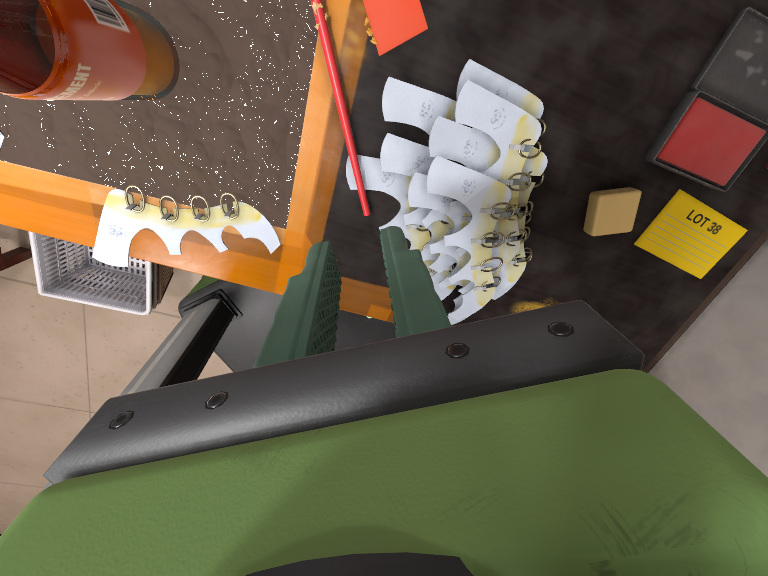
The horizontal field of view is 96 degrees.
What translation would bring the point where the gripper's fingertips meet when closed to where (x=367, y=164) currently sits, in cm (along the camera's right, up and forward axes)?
(-0.5, 11.6, 18.9)

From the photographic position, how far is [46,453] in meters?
1.583

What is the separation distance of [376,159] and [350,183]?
0.038 metres

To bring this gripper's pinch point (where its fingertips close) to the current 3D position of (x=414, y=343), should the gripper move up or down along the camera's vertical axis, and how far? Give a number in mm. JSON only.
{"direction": "down", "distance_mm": 30}

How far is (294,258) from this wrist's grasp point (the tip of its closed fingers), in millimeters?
256

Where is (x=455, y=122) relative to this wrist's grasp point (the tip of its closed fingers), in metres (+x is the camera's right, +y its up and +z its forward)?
(0.084, 0.147, 0.158)

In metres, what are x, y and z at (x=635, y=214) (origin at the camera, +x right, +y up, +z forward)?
(0.292, 0.085, 0.400)

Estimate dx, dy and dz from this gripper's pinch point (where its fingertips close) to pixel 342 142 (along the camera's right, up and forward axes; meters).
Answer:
(-0.031, 0.136, 0.178)

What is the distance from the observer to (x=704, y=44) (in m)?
0.343

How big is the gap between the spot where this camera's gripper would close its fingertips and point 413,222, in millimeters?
229

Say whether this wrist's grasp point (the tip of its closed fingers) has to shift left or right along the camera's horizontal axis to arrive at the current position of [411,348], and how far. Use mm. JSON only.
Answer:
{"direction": "right", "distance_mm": 19}

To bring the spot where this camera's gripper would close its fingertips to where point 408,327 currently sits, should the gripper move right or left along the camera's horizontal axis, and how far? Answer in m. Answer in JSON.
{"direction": "right", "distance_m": 0.020}

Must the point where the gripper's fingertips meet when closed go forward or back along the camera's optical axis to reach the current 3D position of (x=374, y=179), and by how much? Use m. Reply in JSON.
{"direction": "forward", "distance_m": 0.197}

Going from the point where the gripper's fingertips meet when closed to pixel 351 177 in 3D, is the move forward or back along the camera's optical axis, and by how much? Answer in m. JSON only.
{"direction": "forward", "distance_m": 0.194}

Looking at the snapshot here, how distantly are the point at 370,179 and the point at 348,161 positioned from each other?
0.030m

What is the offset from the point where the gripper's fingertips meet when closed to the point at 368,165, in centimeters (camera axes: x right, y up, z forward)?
(-0.4, 11.5, 18.9)

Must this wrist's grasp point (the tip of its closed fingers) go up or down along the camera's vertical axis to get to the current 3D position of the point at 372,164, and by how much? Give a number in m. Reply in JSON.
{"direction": "up", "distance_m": 0.116}

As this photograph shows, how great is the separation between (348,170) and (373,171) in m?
0.027

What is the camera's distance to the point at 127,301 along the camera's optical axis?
1.019 metres

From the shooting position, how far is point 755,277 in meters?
1.203
